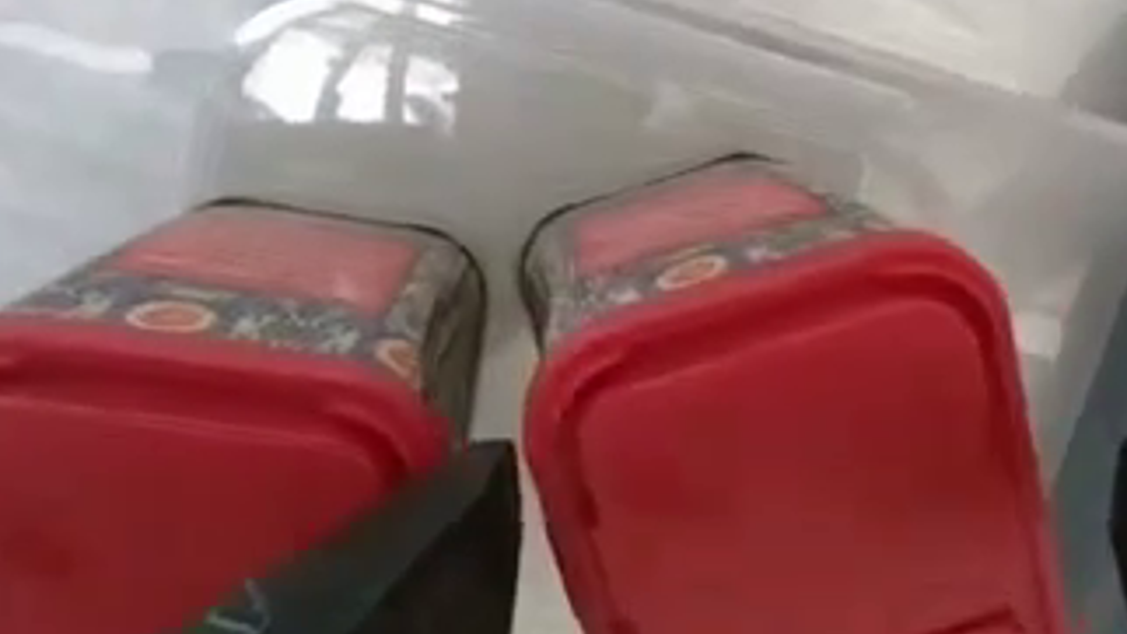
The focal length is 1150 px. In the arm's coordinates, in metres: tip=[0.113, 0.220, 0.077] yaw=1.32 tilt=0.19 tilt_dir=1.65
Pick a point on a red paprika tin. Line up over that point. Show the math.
Red paprika tin: at (778, 418)
Where the gripper would land: (844, 501)
Offset right in the image: about -0.006 m
Offset up in the image: about 0.009 m
Image right, in the arm's axes = (cos(yaw), sin(yaw)) = (cos(1.32), sin(1.32)) = (0.248, 0.969)
Image up, in the arm's axes = (-sin(yaw), cos(yaw)) = (-0.969, 0.248)
Move = offset right * image right + offset up * image up = -0.006 * (0.248, 0.969) + 0.009 * (-0.969, 0.248) = (-0.010, -0.004) m
Target = tip + move = (0.113, 0.220) + (-0.010, -0.004) = (0.103, 0.216) m
Distance to move = sqrt((-0.010)^2 + (-0.004)^2) = 0.011 m
Lined up to begin with (within 0.02 m)? 0.011 < 0.02, so yes
